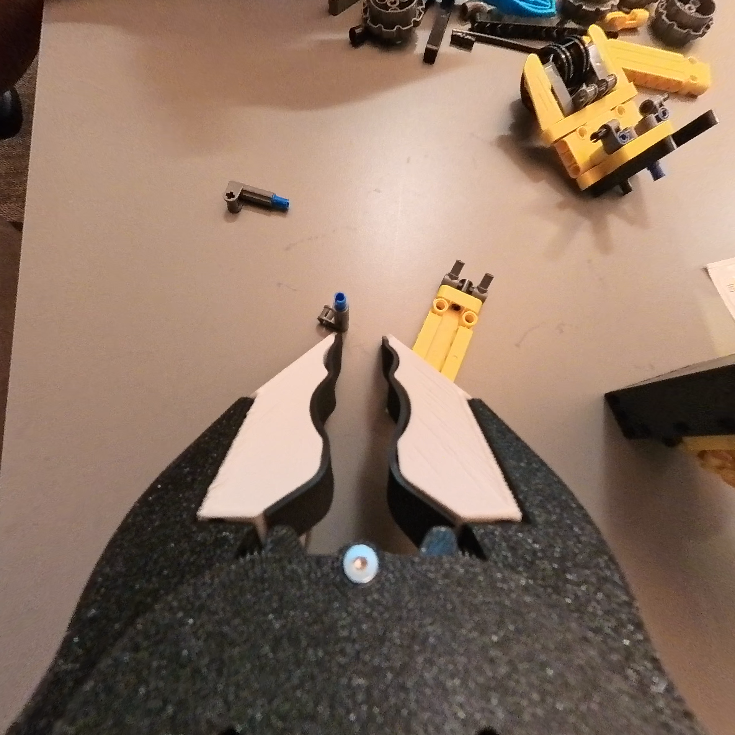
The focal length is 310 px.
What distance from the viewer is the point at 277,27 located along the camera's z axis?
20.1 cm

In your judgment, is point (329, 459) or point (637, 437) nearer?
point (329, 459)

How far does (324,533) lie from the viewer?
0.444ft

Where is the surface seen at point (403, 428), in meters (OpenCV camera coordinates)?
(0.011, 0.018, 0.091)

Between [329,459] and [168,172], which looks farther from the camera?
[168,172]

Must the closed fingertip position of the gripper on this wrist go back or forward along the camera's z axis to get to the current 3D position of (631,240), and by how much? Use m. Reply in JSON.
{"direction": "forward", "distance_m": 0.030}

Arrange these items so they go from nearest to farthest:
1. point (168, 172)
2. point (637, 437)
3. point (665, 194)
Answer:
point (637, 437) → point (168, 172) → point (665, 194)

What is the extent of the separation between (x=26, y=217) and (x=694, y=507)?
363 millimetres

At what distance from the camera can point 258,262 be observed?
16.3 centimetres

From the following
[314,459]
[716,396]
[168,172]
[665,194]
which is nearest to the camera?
[314,459]

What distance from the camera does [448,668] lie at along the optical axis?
1.62 inches

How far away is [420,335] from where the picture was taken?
5.98 inches

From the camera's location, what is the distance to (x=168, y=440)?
14.0cm

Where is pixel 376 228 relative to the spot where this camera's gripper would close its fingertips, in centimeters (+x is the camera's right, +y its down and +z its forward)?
(0.5, -6.3, 2.0)

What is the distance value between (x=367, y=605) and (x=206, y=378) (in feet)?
0.426

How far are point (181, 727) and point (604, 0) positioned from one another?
0.386 meters

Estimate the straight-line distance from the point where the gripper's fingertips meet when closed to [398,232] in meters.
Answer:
0.067

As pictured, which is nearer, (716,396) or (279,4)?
(716,396)

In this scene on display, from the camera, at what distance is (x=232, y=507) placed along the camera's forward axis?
0.212ft

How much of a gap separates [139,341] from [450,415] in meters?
0.149

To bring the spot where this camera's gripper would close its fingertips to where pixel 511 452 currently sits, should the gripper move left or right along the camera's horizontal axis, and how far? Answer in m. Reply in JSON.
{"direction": "right", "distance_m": 0.036}

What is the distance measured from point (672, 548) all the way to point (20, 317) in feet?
1.069

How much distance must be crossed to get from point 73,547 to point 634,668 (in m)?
0.183

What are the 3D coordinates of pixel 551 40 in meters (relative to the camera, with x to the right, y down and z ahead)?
(0.129, -0.230, 0.216)

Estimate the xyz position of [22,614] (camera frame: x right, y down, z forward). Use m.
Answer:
(-0.135, 0.097, 0.121)

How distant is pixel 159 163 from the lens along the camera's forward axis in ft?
0.565

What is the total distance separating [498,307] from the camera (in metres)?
0.167
